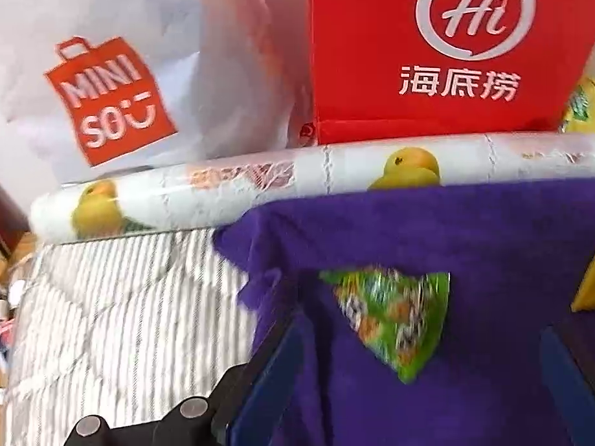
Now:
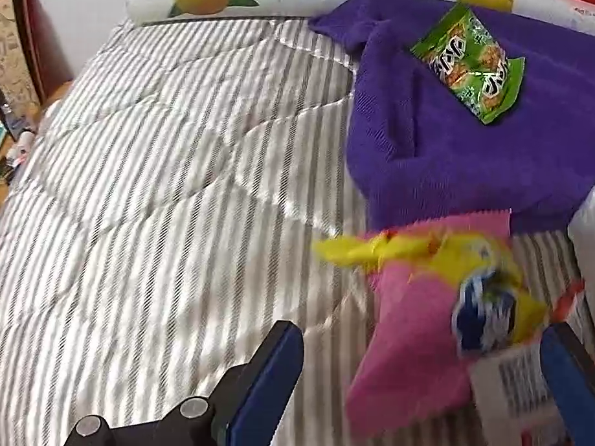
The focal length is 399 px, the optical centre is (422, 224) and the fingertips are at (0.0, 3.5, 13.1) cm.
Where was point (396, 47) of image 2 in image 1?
[294, 305]
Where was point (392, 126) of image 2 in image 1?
out of view
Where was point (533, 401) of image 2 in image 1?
out of view
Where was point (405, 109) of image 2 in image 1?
[311, 406]
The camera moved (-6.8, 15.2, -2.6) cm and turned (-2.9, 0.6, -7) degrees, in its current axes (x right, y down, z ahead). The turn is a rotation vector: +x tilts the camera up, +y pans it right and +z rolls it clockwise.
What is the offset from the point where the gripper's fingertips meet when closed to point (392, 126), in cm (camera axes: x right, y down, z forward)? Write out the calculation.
Same point in image 1: out of view, so can't triangulate
Estimated depth ≈ 20.8 cm
Right of the camera = (x − centre x) × depth ÷ focal length = (392 − 422) × 20.8 ÷ 399 = -1.6 cm
Down from the camera = (y − centre y) × depth ÷ focal length = (126 − 224) × 20.8 ÷ 399 = -5.1 cm
Offset = (right, down, depth) − fingertips = (-1.6, -5.1, 20.8) − (0.0, 3.5, 13.1) = (-1.6, -8.6, 7.7) cm
If I closed now, would that point be between the fingertips? no
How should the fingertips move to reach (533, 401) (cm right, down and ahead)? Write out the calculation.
Same point in image 1: out of view, so can't triangulate
Estimated depth ≈ 13.6 cm
Right of the camera ≈ 4.2 cm
Down from the camera ≈ 6.7 cm
Offset = (right, down, depth) − fingertips = (4.2, 6.7, 13.6) − (0.0, 3.5, 13.1) = (4.2, 3.2, 0.5) cm
If I closed now, would that point be between the fingertips? no
